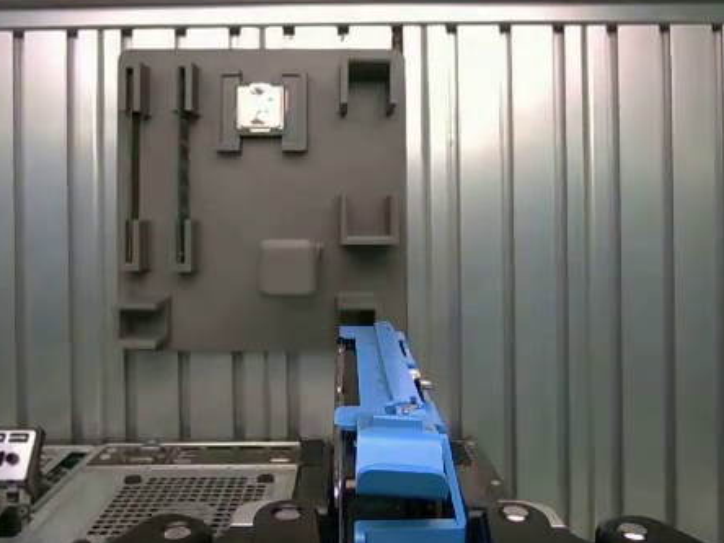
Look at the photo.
- I'm about to grab the grey parts tray. How wide is it?
- 200 mm
- The grey parts tray is how far from the camera?
- 464 mm
